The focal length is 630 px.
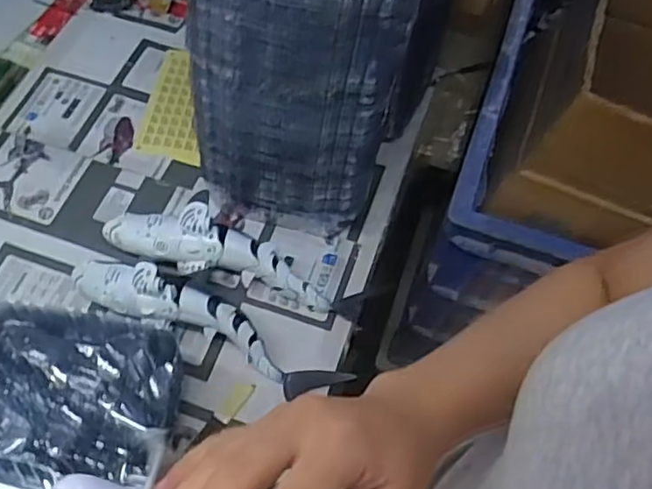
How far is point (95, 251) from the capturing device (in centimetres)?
74.7

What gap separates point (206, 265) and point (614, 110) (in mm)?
421

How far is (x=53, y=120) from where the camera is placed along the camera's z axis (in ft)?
2.800

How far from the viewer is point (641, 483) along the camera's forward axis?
22.5cm

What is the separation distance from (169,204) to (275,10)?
0.336 m

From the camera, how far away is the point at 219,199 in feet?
2.594

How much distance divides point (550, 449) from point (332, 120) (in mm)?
430

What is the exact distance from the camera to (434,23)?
79.9 cm

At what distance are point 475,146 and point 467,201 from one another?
0.086 meters

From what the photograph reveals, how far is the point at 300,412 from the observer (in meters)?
0.274

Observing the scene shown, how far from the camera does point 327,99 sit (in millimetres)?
611

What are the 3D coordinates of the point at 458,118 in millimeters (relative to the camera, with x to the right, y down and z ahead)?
(176, -172, 944)

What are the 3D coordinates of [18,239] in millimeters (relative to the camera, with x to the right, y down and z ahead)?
(-389, -6, 740)

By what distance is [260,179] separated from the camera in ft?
2.337

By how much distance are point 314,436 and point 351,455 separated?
1.7 centimetres

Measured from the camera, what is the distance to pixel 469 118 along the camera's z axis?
0.936 m

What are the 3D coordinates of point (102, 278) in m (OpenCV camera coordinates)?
(-0.252, 0.038, 0.665)

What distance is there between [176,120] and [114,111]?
0.300ft
